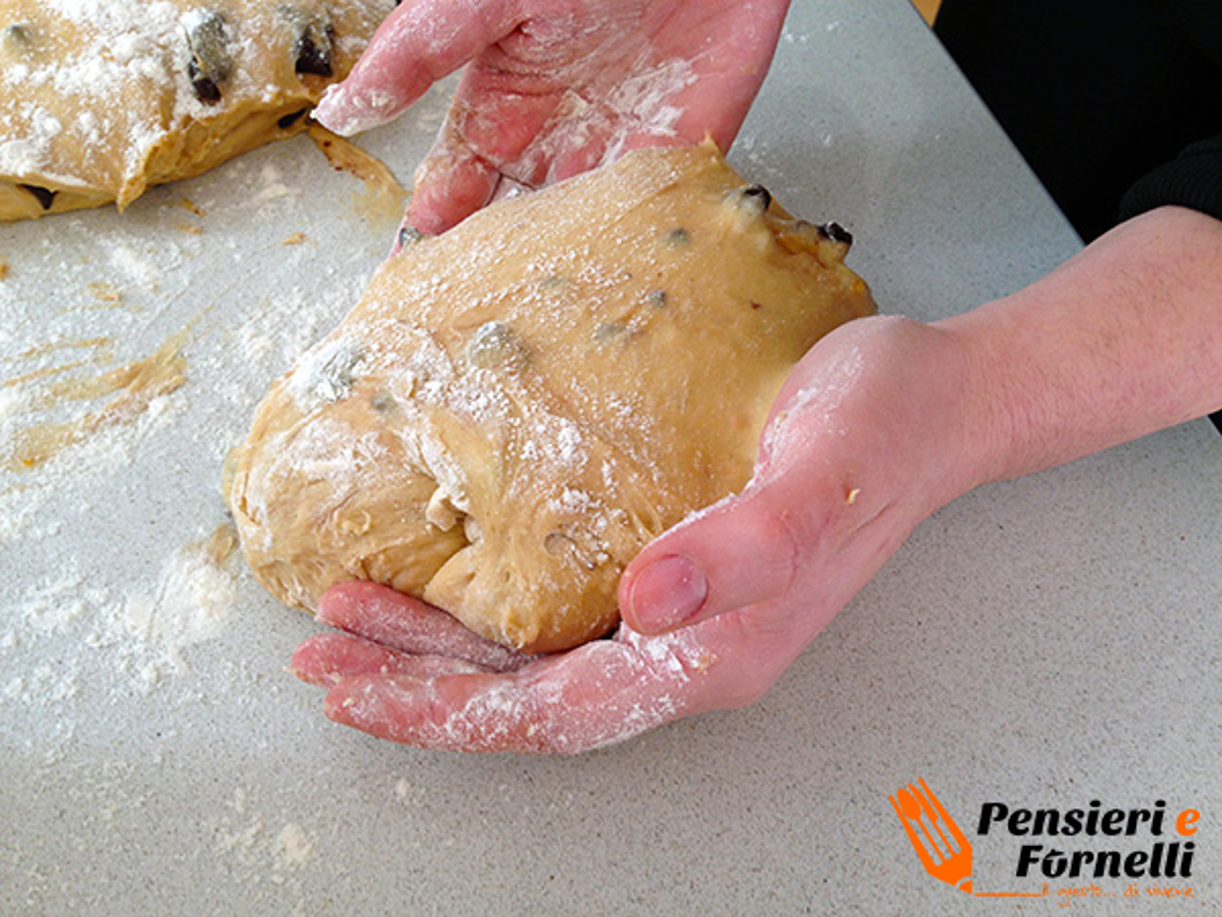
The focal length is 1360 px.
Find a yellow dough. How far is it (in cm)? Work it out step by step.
Position in the image: (538, 396)
Edge pixels: (251, 567), (831, 225)
Size in the image = sqrt((831 - 251)^2 + (567 - 225)^2) = 673 px
Actual size: about 18.9 cm
Distance from the camera = focal length * actual size / size in the image = 1360 * 18.9 / 673 = 38.2 cm
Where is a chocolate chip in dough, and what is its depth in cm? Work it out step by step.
Position in the image: (208, 54)
Edge pixels: (204, 13), (210, 102)
Size in the image = sqrt((210 - 204)^2 + (102 - 13)^2) = 89 px
Actual size: about 3.2 cm
Distance from the camera = focal length * actual size / size in the image = 1360 * 3.2 / 89 = 48.9 cm
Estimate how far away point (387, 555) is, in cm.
38.2
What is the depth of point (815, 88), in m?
0.548
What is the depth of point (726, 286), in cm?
38.9
